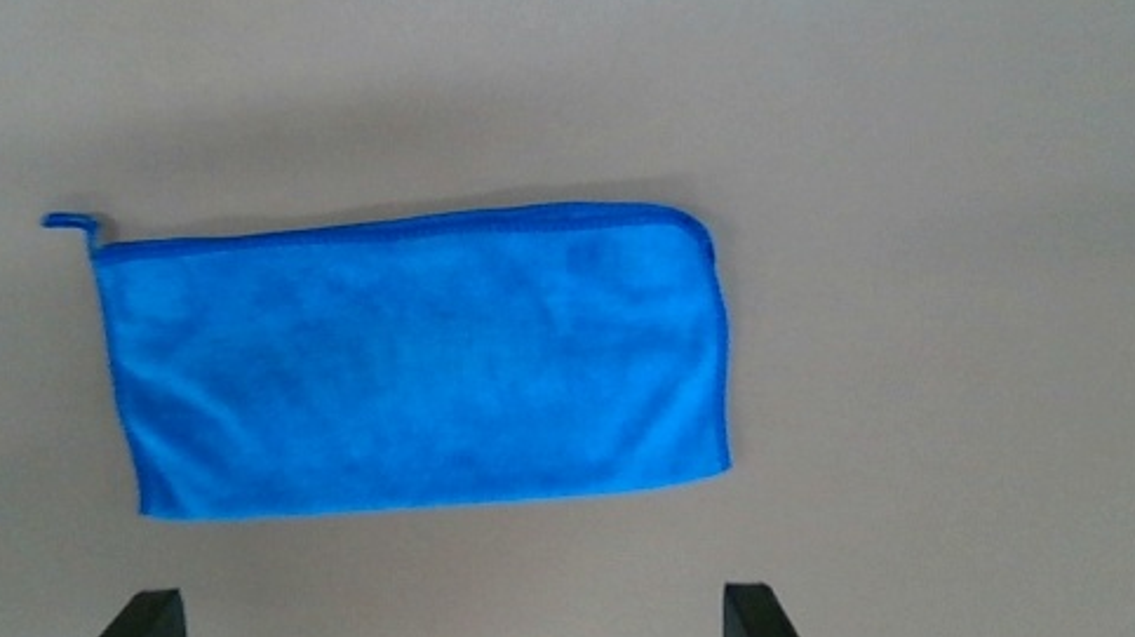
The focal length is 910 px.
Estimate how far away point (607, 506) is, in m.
0.468
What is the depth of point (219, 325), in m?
0.435
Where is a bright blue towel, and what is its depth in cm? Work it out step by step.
Location: (487, 356)
Edges: (112, 367), (725, 353)
Size in the image = sqrt((725 - 112)^2 + (367 - 353)^2) = 613 px
Physical size ≈ 29.6 cm
Distance from the camera = focal length * physical size / size in the image = 910 * 29.6 / 613 = 43.9 cm
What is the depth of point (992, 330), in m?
0.441
